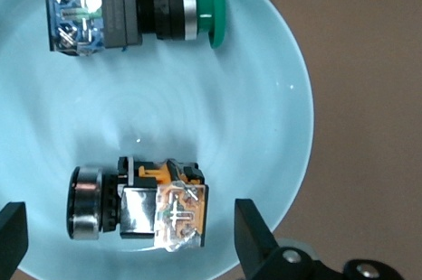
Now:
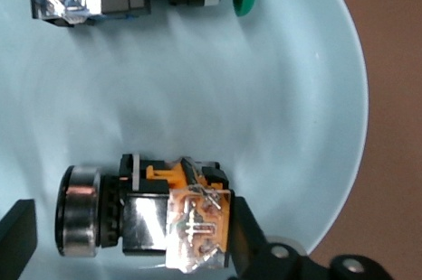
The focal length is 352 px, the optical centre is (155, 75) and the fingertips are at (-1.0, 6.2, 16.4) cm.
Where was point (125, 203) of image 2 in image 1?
[122, 196]
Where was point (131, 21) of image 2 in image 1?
[127, 50]
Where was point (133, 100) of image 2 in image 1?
[128, 112]
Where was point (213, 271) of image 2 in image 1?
[192, 250]
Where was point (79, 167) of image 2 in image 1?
[84, 167]
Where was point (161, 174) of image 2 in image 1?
[151, 173]
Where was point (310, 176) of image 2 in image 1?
[271, 173]
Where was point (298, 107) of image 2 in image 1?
[261, 118]
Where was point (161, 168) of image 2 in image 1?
[151, 168]
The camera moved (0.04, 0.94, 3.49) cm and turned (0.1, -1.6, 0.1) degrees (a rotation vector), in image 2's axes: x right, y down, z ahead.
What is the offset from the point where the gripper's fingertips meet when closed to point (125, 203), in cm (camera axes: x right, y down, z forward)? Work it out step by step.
In image 1: (122, 196)
Lens distortion: small
Without the rotation = (122, 196) rotated by (-0.1, 1.6, -0.1) degrees = (132, 196)
Shift in x = 132 - 125 = 7 px, too small to triangulate
Estimated depth ≈ 13.2 cm
Right of the camera = (x - centre x) * depth / focal length = (125 - 155) * 13.2 / 352 = -1.1 cm
Down from the camera = (y - centre y) * depth / focal length = (203 - 75) * 13.2 / 352 = 4.8 cm
From the fingertips = (right, down, depth) - fingertips = (-1.1, 4.8, 13.2) - (-1.0, 6.2, 16.4) = (-0.1, -1.4, -3.2) cm
Would the fingertips close on that exact spot? maybe
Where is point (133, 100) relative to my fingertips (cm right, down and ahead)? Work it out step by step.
In image 1: (128, 112)
Lens distortion: small
Without the rotation = (128, 112) rotated by (-0.1, 1.6, -0.1) degrees = (138, 113)
Shift in y = 113 - 100 = 13 px
Pixels from centre = 113 - 75 = 38 px
Depth = (focal length * move down - pixels from centre * move ahead) / shift = (352 * 0.94 - 38 * 3.49) / 13 = (330.88 - 132.62) / 13 = 198.26 / 13 = 15.3 cm
Right of the camera = (x - centre x) * depth / focal length = (133 - 155) * 15.3 / 352 = -1.0 cm
Down from the camera = (y - centre y) * depth / focal length = (100 - 75) * 15.3 / 352 = 1.1 cm
From the fingertips = (right, down, depth) - fingertips = (-1.0, 1.1, 15.3) - (-1.0, 6.2, 16.4) = (0.0, -5.1, -1.1) cm
Would the fingertips close on that exact spot? no
